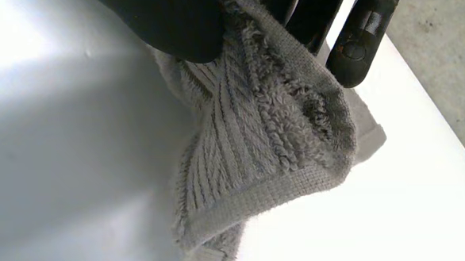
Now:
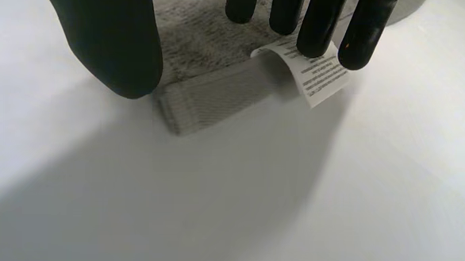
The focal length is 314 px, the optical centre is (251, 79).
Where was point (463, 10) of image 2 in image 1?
[450, 161]
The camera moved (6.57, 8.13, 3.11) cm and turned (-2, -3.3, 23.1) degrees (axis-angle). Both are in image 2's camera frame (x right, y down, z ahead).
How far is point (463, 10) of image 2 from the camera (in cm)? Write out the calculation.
Same point in image 1: (450, 161)
Lens distortion: small
Corrected for the turn = (450, 161) rotated by (2, 3.3, -23.1) degrees = (490, 62)
Disparity in y = 62 - 10 = 52 px
Pixels from centre = 62 - 79 = -17 px
Depth = (focal length · move down - pixels from centre · move ahead) / disparity = (314 · 8.13 - (-17) · 3.11) / 52 = (2552.82 - (-52.87)) / 52 = 2605.69 / 52 = 50.1 cm
